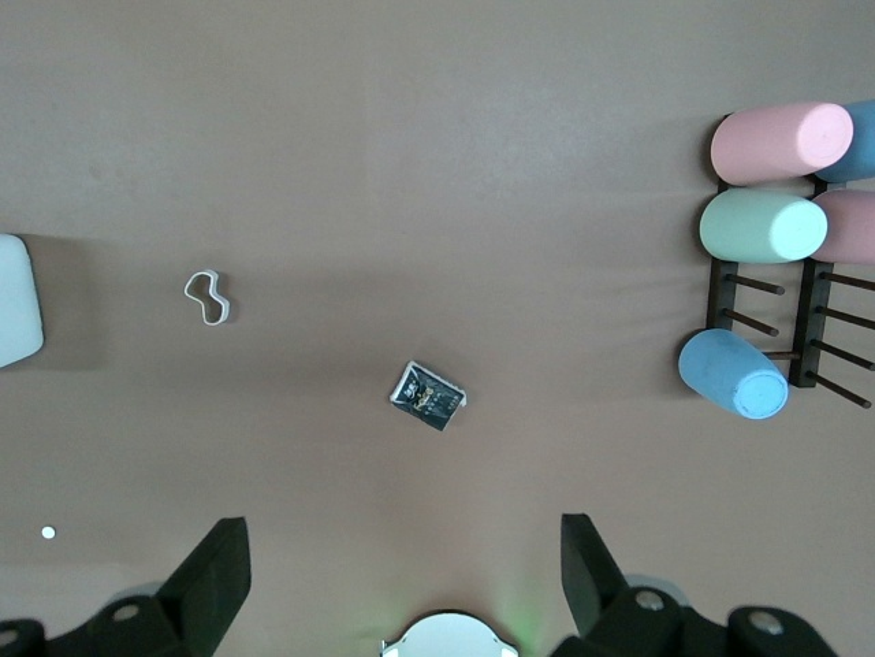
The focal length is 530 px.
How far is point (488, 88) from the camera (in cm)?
57.3
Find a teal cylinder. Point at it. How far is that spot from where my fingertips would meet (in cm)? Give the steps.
Where the fingertips would meet: at (406, 523), depth ~ 16.4 cm
Teal cylinder: at (760, 226), depth ~ 50.9 cm
Forward = object depth - fingertip depth = 50.9 - 16.4 = 34.5 cm
Right of the fingertips ~ 32.1 cm
Down from the fingertips ~ -16.1 cm
Total distance = sqrt(forward**2 + right**2 + down**2) = sqrt(34.5**2 + 32.1**2 + (-16.1)**2) = 49.8 cm
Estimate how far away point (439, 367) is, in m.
0.65
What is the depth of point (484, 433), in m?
0.67
